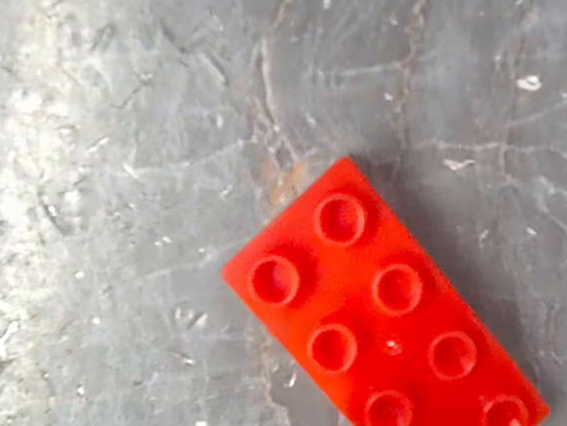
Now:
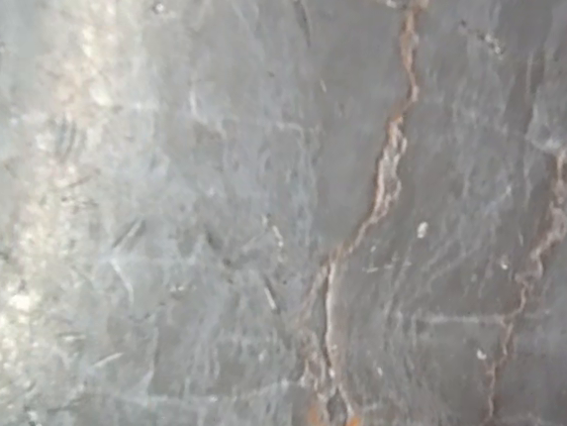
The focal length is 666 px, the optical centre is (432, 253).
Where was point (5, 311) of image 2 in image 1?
[13, 115]
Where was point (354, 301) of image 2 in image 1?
[284, 67]
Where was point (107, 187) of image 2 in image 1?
[81, 2]
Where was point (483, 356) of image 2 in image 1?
[390, 97]
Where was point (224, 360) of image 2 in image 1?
[190, 130]
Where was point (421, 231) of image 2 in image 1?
[326, 3]
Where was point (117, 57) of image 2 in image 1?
out of view
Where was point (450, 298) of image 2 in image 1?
[357, 54]
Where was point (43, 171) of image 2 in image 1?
out of view
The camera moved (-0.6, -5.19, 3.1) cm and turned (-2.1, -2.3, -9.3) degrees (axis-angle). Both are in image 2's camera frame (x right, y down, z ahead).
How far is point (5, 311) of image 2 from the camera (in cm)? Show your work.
In image 1: (13, 115)
Lens distortion: small, but non-square pixels can throw off triangulation
Depth ≈ 10.4 cm
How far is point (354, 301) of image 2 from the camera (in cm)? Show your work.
In image 1: (284, 67)
Lens distortion: small, but non-square pixels can throw off triangulation
Depth ≈ 10.5 cm
